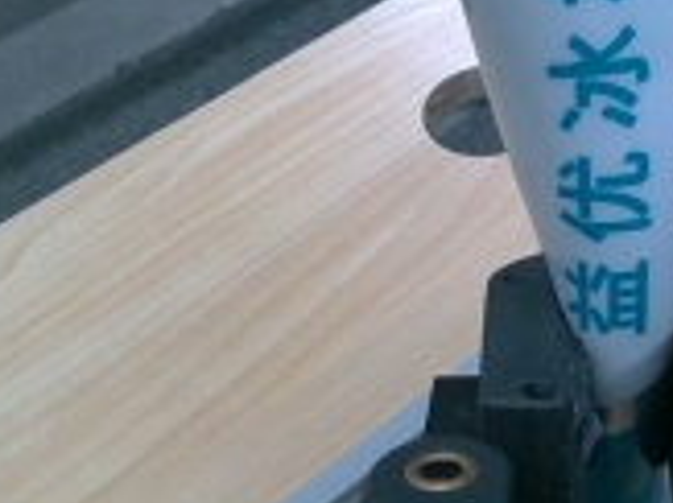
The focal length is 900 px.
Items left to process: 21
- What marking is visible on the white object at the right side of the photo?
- It bears large Chinese characters printed in teal.
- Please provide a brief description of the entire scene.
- A pale board with a wood-grain finish and a round hole crosses the view diagonally, with a dark grey area beyond it. On the right, a white tube bearing teal characters tapers downwards beside black mechanical parts. One of these parts, near the bottom edge, has a brass-coloured ring.
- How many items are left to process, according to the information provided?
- 21 items
- How far from the camera would you say the surface at 10,434 is? Roughly is fine. Tell me briefly.
- 309 mm, roughly.
- Please report the distance between the lens and the surface at 134,274. Roughly is fine. Tell me briefly.
- Roughly 339 mm.
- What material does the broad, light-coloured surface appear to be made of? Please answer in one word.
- Wood
